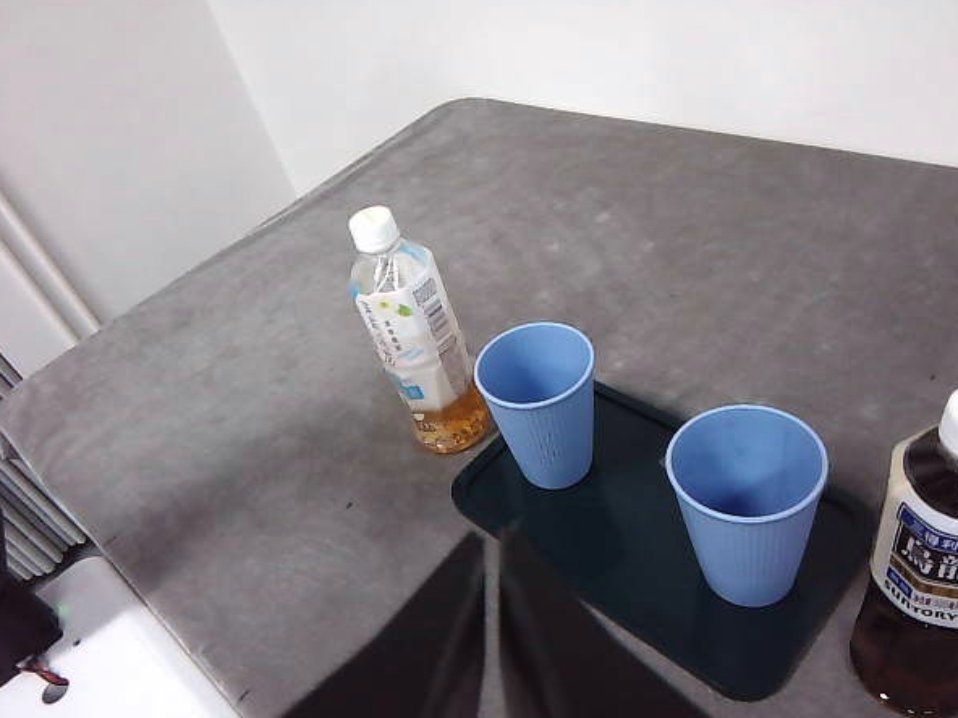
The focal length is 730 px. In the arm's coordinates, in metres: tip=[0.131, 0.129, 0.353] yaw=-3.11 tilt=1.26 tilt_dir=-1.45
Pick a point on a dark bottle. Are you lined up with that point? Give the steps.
Dark bottle: at (945, 560)
Going straight down, the gripper lands: below the image
Error right in the image ≈ 0.145 m
Error up in the image ≈ 0.110 m
Image right, in the arm's axes = (cos(yaw), sin(yaw)) = (cos(-3.11), sin(-3.11)) = (-1.000, -0.032)
Image up, in the arm's axes = (-sin(yaw), cos(yaw)) = (0.032, -1.000)
Move = error right × image right + error up × image up = 0.145 × (-1.000, -0.032) + 0.110 × (0.032, -1.000) = (-0.141, -0.115) m
Target = tip + move = (0.131, 0.129) + (-0.141, -0.115) = (-0.010, 0.014) m
Distance to move = √((-0.141)² + (-0.115)²) = 0.182 m
Lined up (within 0.02 m)? 0.182 ≥ 0.02, so no
